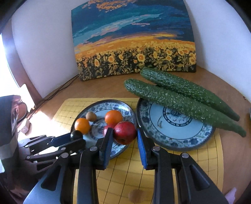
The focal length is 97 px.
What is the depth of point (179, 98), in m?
0.149
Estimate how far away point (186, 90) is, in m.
0.164
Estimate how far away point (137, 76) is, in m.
0.330
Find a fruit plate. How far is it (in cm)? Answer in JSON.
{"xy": [124, 110], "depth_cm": 21.0}
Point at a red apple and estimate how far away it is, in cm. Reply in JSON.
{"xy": [125, 132], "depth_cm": 11.0}
